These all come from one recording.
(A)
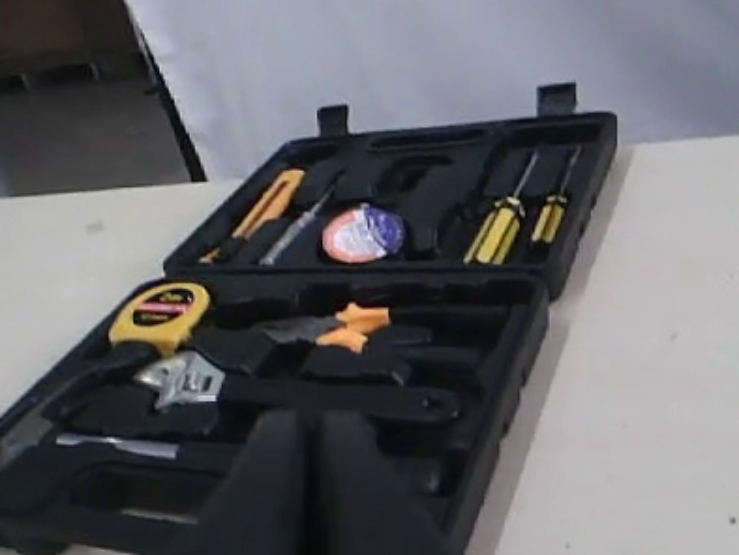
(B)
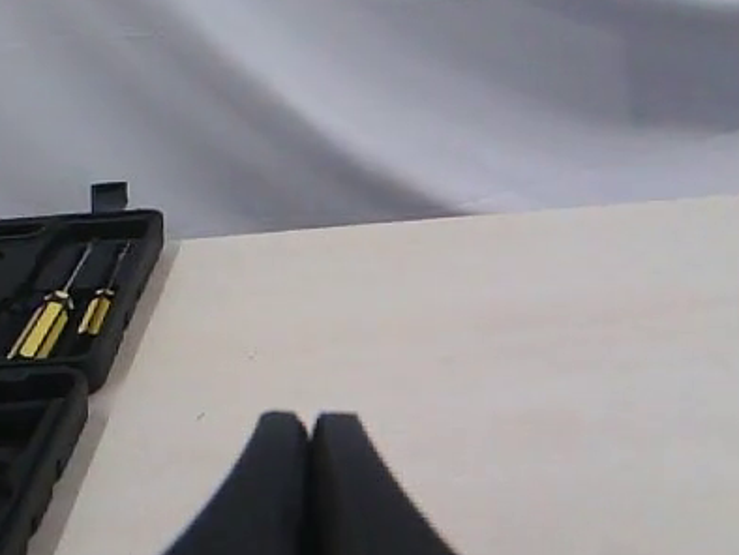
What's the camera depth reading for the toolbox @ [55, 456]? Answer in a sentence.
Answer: The depth is 439 millimetres.
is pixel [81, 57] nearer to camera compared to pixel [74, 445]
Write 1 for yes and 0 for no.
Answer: 0
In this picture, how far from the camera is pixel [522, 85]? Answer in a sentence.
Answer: It's 796 millimetres away.
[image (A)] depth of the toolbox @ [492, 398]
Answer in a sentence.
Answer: I'd say 432 millimetres.
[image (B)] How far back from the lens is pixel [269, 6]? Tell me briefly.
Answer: 751 millimetres or so.
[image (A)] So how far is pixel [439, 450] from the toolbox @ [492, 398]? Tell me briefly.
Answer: Around 38 millimetres.
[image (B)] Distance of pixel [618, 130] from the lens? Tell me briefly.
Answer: Approximately 822 millimetres.
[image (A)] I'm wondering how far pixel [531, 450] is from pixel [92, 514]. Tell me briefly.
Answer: About 204 millimetres, straight-line.
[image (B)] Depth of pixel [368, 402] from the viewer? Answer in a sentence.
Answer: It's roughly 508 millimetres from the lens.
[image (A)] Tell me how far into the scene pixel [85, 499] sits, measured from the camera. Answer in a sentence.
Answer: Pixel [85, 499] sits about 445 millimetres away.
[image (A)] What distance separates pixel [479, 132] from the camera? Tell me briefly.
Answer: About 710 millimetres.
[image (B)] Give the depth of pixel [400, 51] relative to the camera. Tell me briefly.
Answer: 775 millimetres or so.
